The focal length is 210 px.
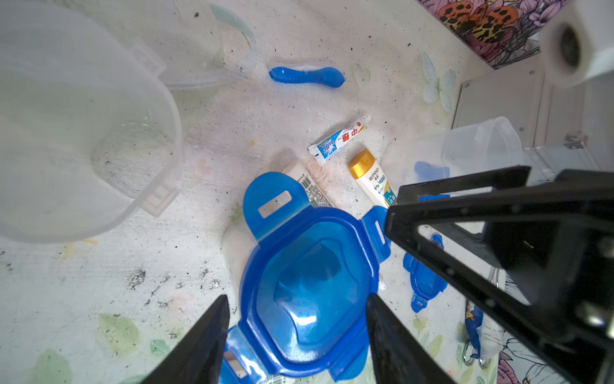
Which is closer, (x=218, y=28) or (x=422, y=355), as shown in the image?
(x=422, y=355)

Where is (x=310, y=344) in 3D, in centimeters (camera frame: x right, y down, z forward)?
(0.6, 8.3, 12.1)

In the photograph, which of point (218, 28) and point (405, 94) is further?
point (405, 94)

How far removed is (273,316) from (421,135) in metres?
0.374

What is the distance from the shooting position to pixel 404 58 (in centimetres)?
35.8

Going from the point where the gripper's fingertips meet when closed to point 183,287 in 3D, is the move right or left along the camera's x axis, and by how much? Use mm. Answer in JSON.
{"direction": "left", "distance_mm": 116}

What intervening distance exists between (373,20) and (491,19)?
0.271 metres

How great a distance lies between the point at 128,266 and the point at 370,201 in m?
0.293

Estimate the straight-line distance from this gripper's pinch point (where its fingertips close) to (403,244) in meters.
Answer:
0.065

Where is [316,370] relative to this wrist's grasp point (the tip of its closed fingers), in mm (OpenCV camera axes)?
(9, 46, 26)

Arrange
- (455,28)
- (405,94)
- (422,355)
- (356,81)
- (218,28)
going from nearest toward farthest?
(422,355) < (218,28) < (356,81) < (405,94) < (455,28)

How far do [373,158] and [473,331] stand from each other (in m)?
0.395

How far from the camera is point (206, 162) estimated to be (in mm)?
223

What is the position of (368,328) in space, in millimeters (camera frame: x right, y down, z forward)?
(30, 59, 95)

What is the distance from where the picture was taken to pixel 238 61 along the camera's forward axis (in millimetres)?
239

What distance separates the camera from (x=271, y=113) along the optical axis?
255 mm

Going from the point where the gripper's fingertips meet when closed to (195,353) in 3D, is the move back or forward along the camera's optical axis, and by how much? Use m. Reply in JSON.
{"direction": "back", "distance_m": 0.030}

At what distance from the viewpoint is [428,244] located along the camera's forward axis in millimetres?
111

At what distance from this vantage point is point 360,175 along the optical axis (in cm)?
29.1

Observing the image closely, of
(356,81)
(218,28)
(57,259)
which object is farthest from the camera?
(356,81)

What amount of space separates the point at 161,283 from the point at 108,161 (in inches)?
4.51

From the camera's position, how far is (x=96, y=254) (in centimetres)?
18.5

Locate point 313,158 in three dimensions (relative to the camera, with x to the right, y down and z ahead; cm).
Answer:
(1.7, -3.3, 28.0)

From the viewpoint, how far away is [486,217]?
9.4 cm

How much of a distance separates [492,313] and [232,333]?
4.79 inches

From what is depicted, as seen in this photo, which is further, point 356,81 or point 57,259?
point 356,81

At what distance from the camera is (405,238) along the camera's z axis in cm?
11.7
